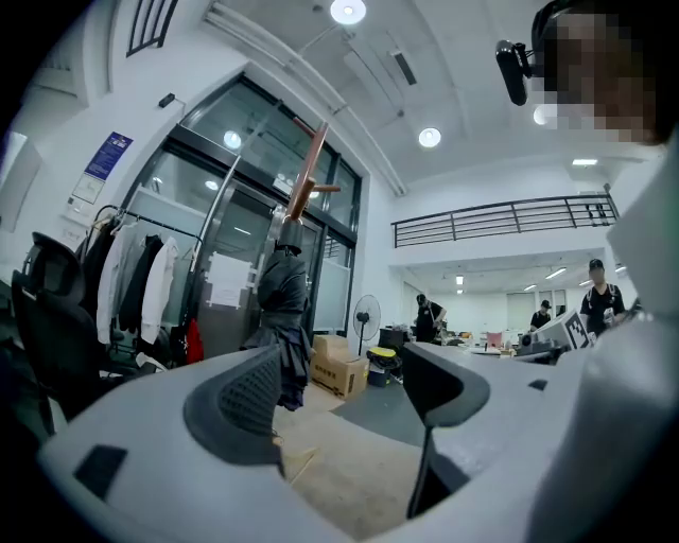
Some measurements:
distance from camera to the spot at pixel x=366, y=221 in m? Digits only.
=> 3.28
distance from camera to the spot at pixel x=429, y=150 in m? Digits only.
=> 3.25
distance from camera to the spot at pixel x=456, y=325 in m? Digits only.
=> 5.85
distance from camera to the spot at pixel x=451, y=186 in m? Digits only.
=> 3.50
distance from camera to the spot at pixel x=196, y=238 in m? Digits only.
=> 1.13
distance from camera to the spot at pixel x=363, y=220 in m? Digits only.
=> 3.34
How far is the spot at pixel x=366, y=221 to the spot at pixel x=456, y=325 in m? Digits only.
=> 6.18
